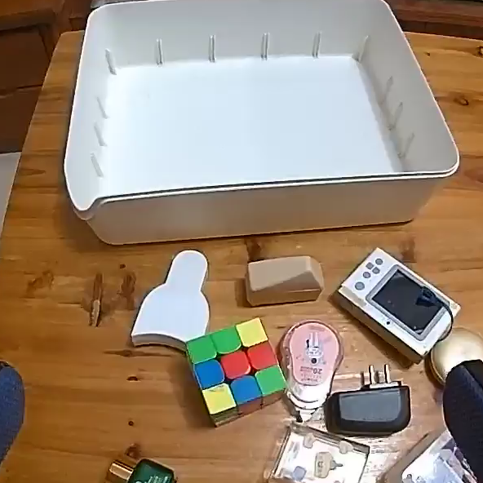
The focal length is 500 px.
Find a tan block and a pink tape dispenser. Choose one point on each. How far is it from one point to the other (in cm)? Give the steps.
Tan block: at (284, 281), depth: about 37.4 cm
Pink tape dispenser: at (311, 355), depth: about 36.5 cm
Gap across the image: about 5.9 cm
Depth gap = 37.4 - 36.5 = 0.9 cm
Total distance = sqrt(gap across the image^2 + depth gap^2) = sqrt(5.9^2 + 0.9^2) = 6.0 cm
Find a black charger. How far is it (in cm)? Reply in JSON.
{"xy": [368, 408], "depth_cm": 33.7}
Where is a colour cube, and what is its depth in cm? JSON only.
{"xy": [235, 382], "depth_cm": 31.9}
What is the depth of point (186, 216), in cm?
39.2
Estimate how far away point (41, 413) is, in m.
0.355
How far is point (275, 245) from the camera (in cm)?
43.2
